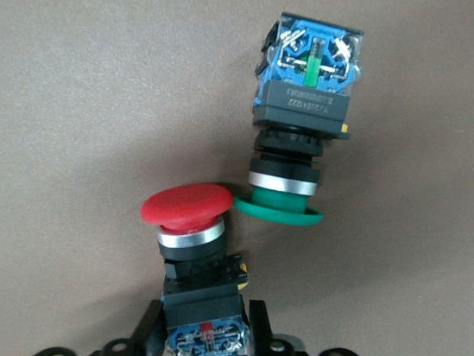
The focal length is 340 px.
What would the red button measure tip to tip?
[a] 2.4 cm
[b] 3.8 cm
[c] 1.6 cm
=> b
